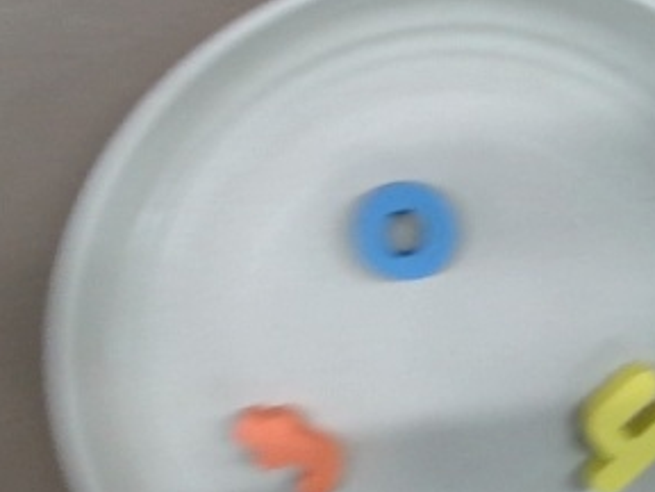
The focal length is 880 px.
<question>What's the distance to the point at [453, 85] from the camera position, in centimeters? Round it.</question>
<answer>22 cm</answer>
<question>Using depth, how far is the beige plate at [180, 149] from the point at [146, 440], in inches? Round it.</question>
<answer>3 in</answer>
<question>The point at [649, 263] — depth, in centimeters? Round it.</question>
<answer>23 cm</answer>
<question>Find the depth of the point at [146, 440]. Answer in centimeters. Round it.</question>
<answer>23 cm</answer>
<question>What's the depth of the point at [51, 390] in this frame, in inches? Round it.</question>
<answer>10 in</answer>
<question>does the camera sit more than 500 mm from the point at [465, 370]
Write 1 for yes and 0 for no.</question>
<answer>0</answer>
